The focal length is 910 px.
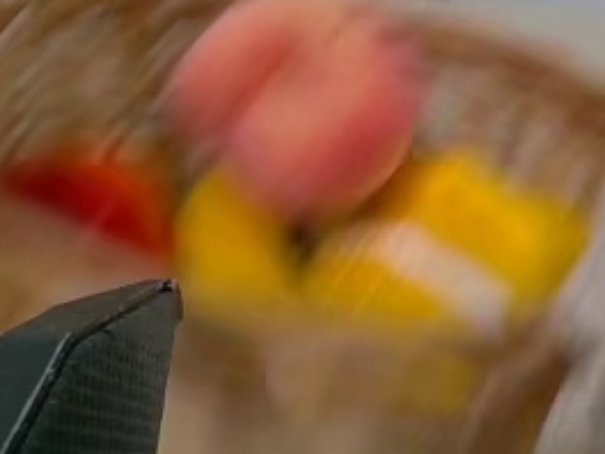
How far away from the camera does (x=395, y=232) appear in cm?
25.6

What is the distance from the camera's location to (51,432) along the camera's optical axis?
0.07m

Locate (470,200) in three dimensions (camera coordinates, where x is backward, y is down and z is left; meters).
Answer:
(-0.258, -0.008, -0.049)

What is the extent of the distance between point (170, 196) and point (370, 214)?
0.191 ft

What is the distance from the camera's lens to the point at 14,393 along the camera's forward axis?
7.1cm

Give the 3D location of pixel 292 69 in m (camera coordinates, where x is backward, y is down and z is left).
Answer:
(-0.251, -0.043, 0.002)

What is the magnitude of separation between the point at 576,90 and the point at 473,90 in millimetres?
34

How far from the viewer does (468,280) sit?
0.25 m

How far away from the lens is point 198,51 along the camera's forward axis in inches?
10.09

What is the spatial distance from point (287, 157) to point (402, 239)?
3.9 cm

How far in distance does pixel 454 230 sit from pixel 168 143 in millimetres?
89

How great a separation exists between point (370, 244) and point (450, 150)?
2.45 inches

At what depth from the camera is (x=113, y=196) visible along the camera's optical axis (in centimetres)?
25.6

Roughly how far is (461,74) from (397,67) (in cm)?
4.6

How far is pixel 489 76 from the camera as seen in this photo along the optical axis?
0.30 m

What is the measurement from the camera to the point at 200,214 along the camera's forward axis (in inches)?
10.26

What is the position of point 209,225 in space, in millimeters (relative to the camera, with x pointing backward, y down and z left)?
(-259, 0, 25)

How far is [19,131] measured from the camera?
0.25 meters
